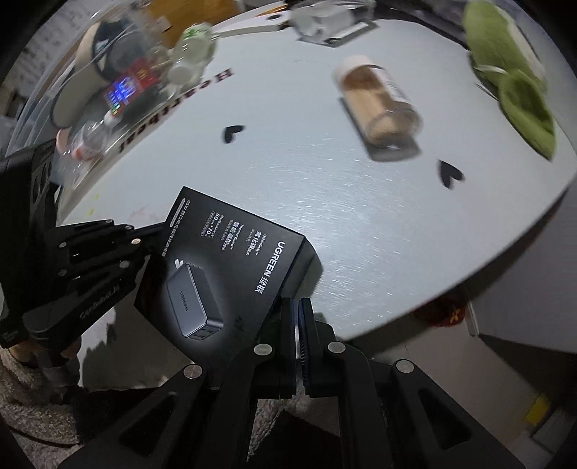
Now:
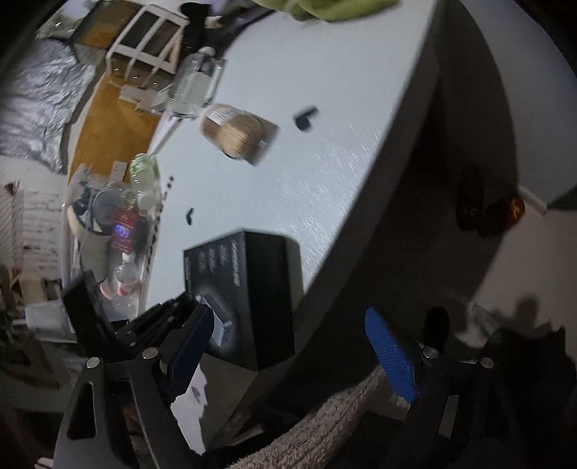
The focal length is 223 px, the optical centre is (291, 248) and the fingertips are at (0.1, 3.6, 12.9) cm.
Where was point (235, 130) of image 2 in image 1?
[393, 116]
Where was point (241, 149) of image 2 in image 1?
[379, 136]
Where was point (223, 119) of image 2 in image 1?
[397, 95]
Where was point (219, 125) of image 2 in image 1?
[388, 95]
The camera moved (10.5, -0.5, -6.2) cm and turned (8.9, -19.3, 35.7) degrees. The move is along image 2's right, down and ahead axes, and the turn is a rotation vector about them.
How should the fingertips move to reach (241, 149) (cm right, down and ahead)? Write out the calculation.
Match in image 1: (379, 136)
Lens distortion: significant, but it mostly cancels in the depth
Corrected for the turn = (379, 136) rotated by (-8.9, 19.3, -35.7) degrees = (380, 108)
Parallax in x = 380 - 241 = 139 px
Pixels from centre = 380 - 291 = 89 px
Depth = (focal length × move right - pixels from centre × move ahead) / parallax = (223 × 10.5 - 89 × (-6.2)) / 139 = (2341.5 - (-551.8)) / 139 = 2893.3 / 139 = 20.8 cm
Right of the camera ≈ -5.1 cm
Down from the camera ≈ -10.1 cm
From the fingertips = (right, down, depth) - fingertips = (-5.1, -10.1, 20.8) - (0.1, 3.6, 12.9) = (-5.2, -13.7, 7.9) cm
If I closed now, would that point be between the fingertips? no
